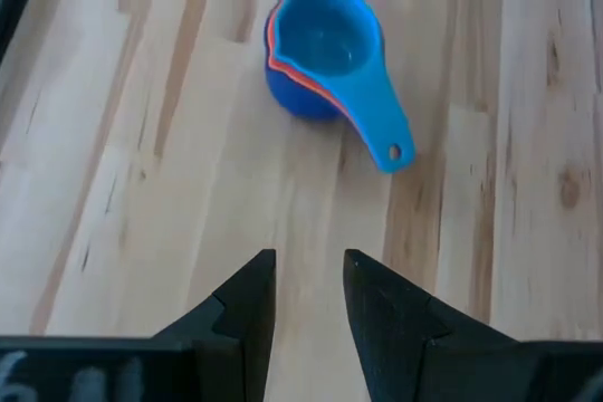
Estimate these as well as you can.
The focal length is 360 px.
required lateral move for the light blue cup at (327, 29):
right
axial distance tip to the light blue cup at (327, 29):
19.5 cm
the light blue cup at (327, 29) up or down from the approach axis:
up
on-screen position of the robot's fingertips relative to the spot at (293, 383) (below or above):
above
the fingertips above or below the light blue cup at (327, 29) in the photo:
below
